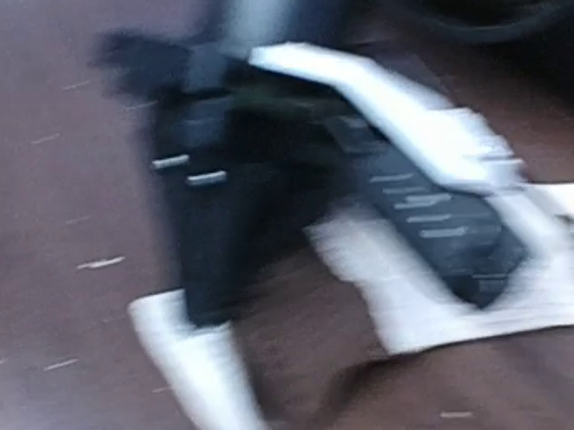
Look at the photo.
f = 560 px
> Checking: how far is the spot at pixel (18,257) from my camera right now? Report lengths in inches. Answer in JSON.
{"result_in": 9.8}
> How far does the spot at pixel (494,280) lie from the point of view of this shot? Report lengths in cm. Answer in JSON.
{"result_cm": 12.6}
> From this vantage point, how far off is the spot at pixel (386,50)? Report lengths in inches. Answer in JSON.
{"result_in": 13.4}
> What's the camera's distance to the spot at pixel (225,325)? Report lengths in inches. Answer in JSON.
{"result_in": 8.3}
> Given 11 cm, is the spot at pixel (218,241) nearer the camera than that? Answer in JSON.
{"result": false}
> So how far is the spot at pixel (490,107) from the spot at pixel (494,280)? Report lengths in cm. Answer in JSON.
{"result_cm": 20.4}
